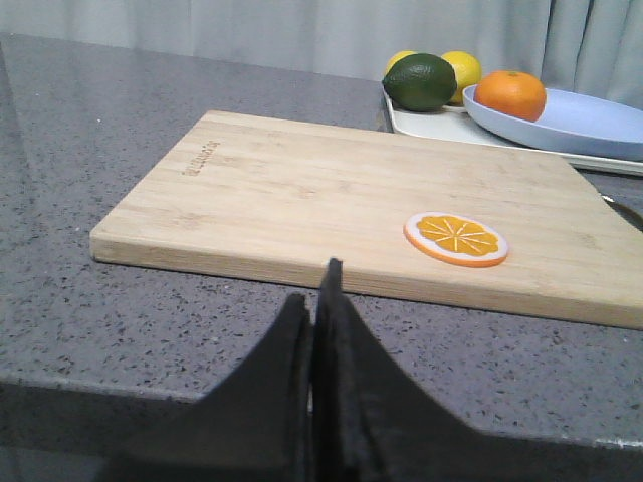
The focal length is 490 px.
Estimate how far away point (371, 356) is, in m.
0.088
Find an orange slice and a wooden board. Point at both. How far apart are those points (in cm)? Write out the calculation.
Orange slice: at (457, 238), depth ≈ 28.1 cm
Wooden board: at (342, 201), depth ≈ 31.8 cm
Offset across the image ≈ 6.8 cm
Depth offset = 31.8 - 28.1 = 3.7 cm
Straight-line distance = √(offset across the image² + depth offset²) = √(6.8² + 3.7²) = 7.7 cm
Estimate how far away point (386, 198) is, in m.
0.329
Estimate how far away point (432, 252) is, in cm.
26.5
